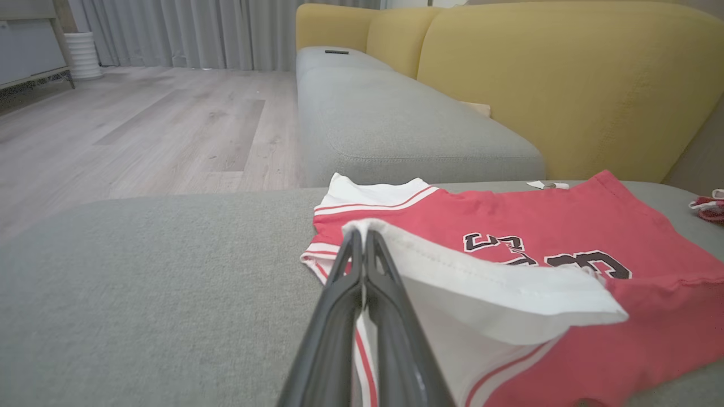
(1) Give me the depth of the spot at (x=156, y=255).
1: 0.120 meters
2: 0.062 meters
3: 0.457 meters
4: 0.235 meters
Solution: 4: 0.235 meters
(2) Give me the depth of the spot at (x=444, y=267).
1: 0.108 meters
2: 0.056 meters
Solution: 1: 0.108 meters
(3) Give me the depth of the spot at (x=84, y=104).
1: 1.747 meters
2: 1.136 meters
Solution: 1: 1.747 meters
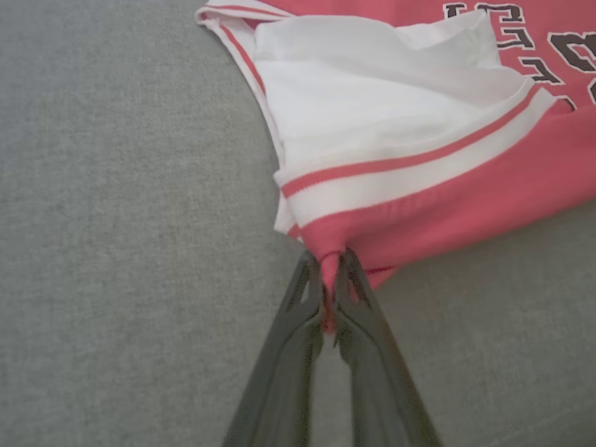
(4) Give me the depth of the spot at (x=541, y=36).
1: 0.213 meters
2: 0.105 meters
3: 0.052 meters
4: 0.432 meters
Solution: 1: 0.213 meters
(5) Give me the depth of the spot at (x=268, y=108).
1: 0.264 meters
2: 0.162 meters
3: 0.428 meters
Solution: 2: 0.162 meters
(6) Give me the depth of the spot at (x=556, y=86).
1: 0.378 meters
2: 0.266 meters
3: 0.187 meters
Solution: 3: 0.187 meters
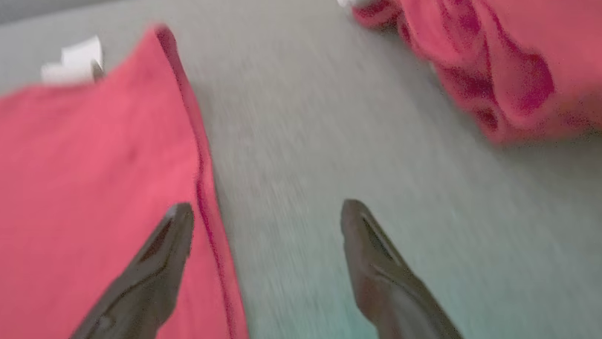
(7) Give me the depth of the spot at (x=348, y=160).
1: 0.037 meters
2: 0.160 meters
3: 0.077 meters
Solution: 2: 0.160 meters
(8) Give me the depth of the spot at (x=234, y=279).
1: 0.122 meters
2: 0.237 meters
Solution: 1: 0.122 meters
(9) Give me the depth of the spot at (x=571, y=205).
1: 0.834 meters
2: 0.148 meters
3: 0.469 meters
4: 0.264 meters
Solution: 2: 0.148 meters
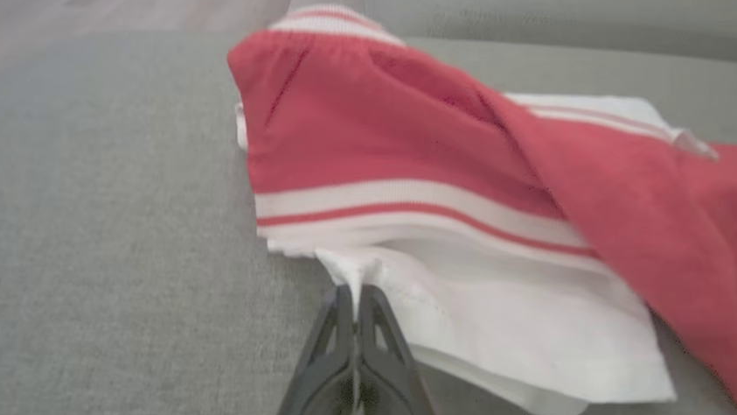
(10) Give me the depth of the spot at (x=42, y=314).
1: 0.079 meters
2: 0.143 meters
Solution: 2: 0.143 meters
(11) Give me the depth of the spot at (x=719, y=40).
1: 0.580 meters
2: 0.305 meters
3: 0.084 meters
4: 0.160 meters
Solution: 1: 0.580 meters
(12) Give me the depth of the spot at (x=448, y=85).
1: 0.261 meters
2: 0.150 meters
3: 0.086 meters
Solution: 2: 0.150 meters
